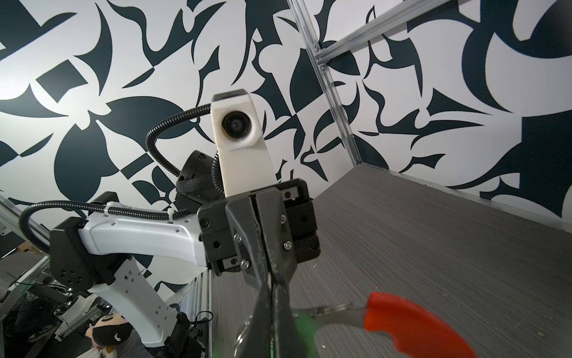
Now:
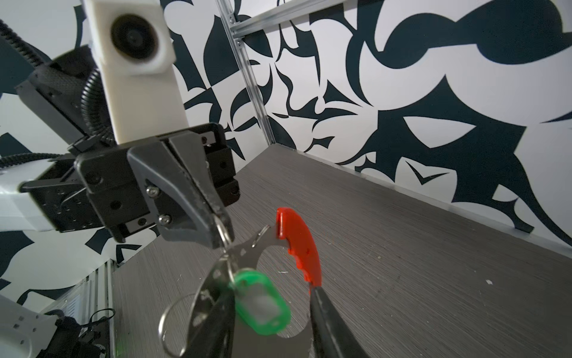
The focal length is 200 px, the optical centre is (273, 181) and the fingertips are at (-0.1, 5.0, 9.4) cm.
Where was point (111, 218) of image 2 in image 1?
[213, 255]
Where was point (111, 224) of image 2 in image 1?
[213, 259]
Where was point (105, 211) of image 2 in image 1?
[210, 249]
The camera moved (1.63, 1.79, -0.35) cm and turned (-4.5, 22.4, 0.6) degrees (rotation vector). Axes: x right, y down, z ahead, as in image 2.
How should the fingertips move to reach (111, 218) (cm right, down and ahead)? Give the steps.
Match in image 1: (213, 255)
Lens distortion: small, but non-square pixels can throw off triangulation
Estimated depth ≈ 13.5 cm
Right of the camera ≈ -10.9 cm
Down from the camera ≈ 2.3 cm
Offset = (right, down, depth) - fingertips = (-10.9, 2.3, 13.5) - (-0.1, 5.0, 9.4) = (-10.8, -2.7, 4.1) cm
Between the fingers? no
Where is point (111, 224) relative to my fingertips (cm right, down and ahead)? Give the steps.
Match in image 1: (213, 259)
Lens distortion: small, but non-square pixels can throw off triangulation
Estimated depth ≈ 13.7 cm
Right of the camera ≈ -11.0 cm
Down from the camera ≈ 2.8 cm
Offset = (right, down, depth) - fingertips = (-11.0, 2.8, 13.7) - (-0.1, 5.0, 9.4) = (-10.9, -2.2, 4.3) cm
Between the fingers? no
